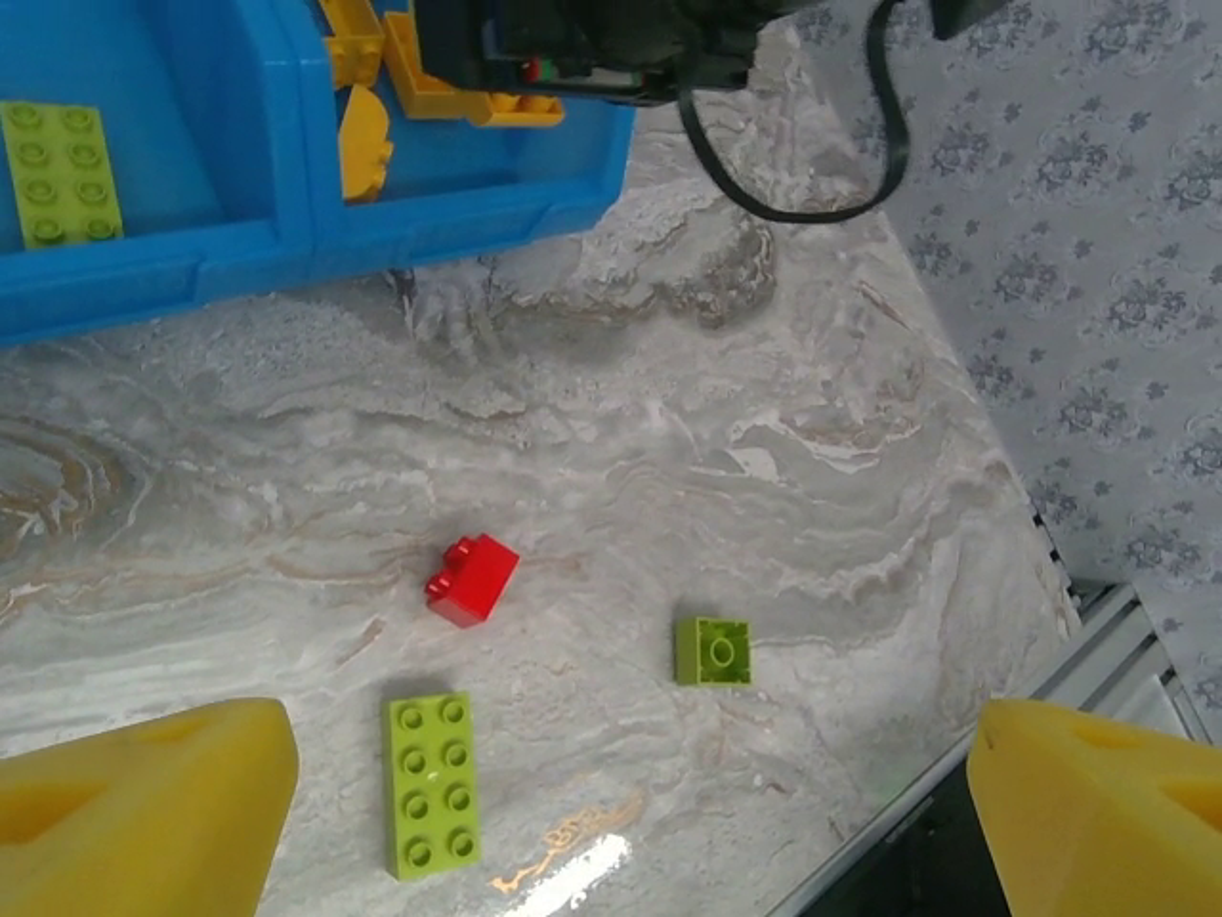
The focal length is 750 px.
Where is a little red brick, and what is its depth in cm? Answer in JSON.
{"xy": [474, 577], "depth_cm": 30.3}
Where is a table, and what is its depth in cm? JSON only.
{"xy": [764, 438], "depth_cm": 44.4}
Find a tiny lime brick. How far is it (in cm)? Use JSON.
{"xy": [713, 652], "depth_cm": 36.1}
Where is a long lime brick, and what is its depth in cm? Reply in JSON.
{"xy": [434, 784], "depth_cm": 28.5}
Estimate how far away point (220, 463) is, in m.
0.30
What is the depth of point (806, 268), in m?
0.51
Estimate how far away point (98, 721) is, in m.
0.26
